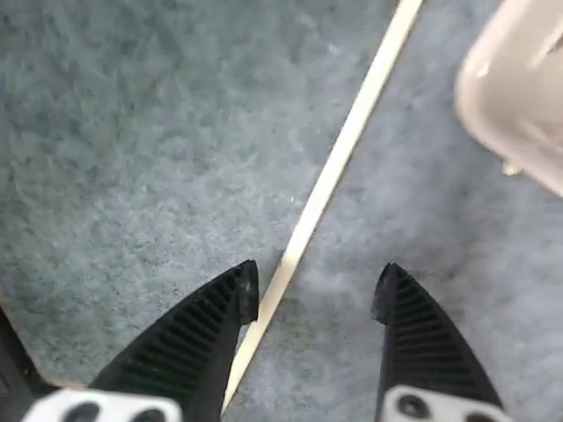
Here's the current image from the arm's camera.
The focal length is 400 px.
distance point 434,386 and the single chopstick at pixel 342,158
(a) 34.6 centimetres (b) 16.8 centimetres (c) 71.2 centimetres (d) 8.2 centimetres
d
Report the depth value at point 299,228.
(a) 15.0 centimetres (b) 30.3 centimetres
a
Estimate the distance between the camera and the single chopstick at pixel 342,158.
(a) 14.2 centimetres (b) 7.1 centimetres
a
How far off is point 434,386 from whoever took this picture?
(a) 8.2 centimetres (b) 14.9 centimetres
a
